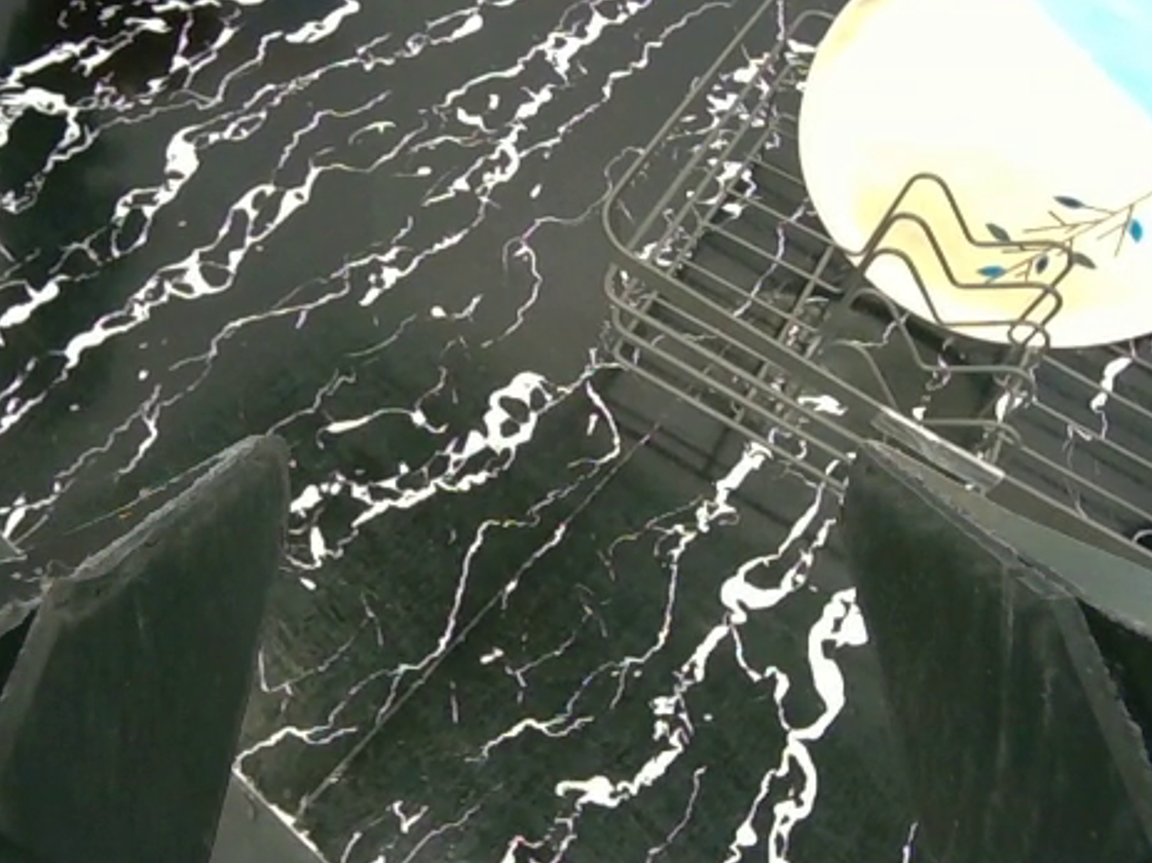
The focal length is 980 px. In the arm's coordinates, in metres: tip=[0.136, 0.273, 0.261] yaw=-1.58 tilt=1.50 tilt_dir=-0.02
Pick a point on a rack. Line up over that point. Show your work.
Rack: at (802, 346)
Where the gripper would land: (481, 795)
Error right in the image ≈ 0.150 m
Error up in the image ≈ 0.209 m
Image right, in the arm's axes = (cos(yaw), sin(yaw)) = (cos(-1.58), sin(-1.58)) = (-0.009, -1.000)
Image up, in the arm's axes = (-sin(yaw), cos(yaw)) = (1.000, -0.009)
Move = error right × image right + error up × image up = 0.150 × (-0.009, -1.000) + 0.209 × (1.000, -0.009) = (0.208, -0.152) m
New position = tip + move = (0.136, 0.273) + (0.208, -0.152) = (0.344, 0.121) m
Length of the move = √(0.208² + (-0.152)²) = 0.258 m
Lined up before the move (within 0.02 m)? 0.258 ≥ 0.02, so no
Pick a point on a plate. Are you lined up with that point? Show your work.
Plate: at (1108, 93)
Where the gripper would land: (481, 795)
Error right in the image ≈ 0.246 m
Error up in the image ≈ 0.249 m
Image right, in the arm's axes = (cos(yaw), sin(yaw)) = (cos(-1.58), sin(-1.58)) = (-0.009, -1.000)
Image up, in the arm's axes = (-sin(yaw), cos(yaw)) = (1.000, -0.009)
Move = error right × image right + error up × image up = 0.246 × (-0.009, -1.000) + 0.249 × (1.000, -0.009) = (0.247, -0.248) m
New position = tip + move = (0.136, 0.273) + (0.247, -0.248) = (0.383, 0.025) m
Length of the move = √(0.247² + (-0.248)²) = 0.350 m
Lined up (within 0.02 m)? 0.350 ≥ 0.02, so no
